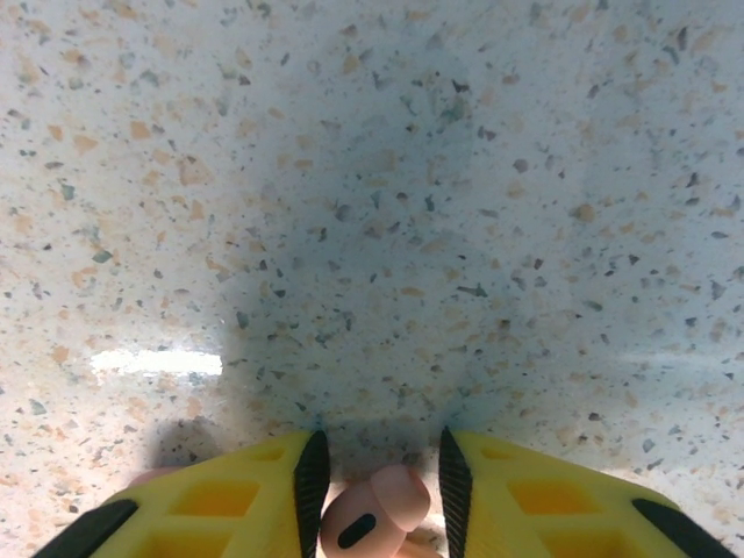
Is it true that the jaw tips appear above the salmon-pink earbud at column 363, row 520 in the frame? yes
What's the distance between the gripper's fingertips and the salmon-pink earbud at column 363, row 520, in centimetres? 1.3cm
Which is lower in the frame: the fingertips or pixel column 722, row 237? the fingertips
